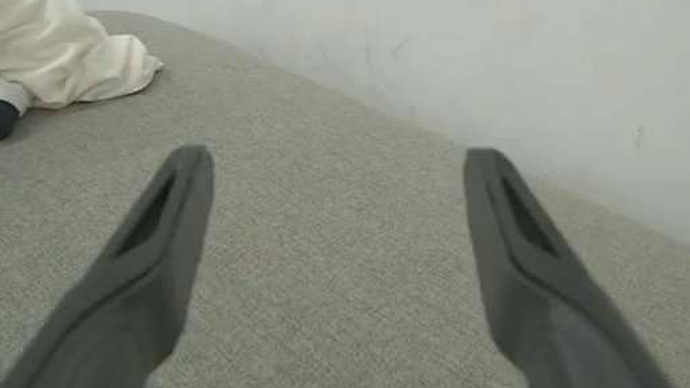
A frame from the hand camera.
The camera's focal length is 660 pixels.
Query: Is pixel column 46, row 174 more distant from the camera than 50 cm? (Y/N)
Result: N
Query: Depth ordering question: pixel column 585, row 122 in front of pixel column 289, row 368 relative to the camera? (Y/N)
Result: N
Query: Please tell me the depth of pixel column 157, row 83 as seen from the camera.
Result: 49.6 cm
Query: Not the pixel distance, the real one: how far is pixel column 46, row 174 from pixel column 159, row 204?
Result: 32.2 cm
